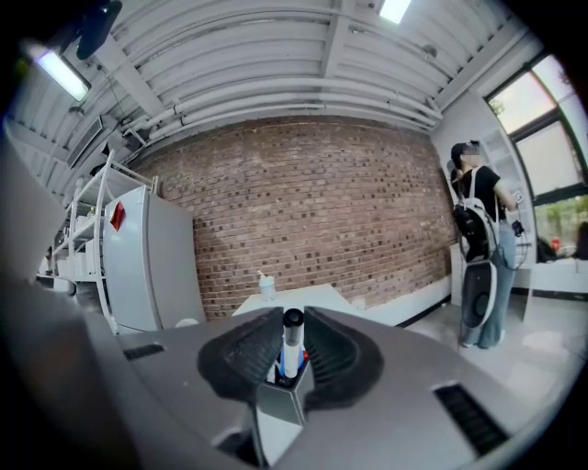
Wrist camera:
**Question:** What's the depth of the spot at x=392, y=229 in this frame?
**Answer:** 125 centimeters

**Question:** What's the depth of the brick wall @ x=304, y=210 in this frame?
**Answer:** 120 centimeters

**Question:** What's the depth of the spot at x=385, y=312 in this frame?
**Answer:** 113 centimeters

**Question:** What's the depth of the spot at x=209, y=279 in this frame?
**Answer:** 109 centimeters

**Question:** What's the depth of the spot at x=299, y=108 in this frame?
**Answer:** 124 centimeters

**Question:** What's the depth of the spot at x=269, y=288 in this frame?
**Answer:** 82 centimeters

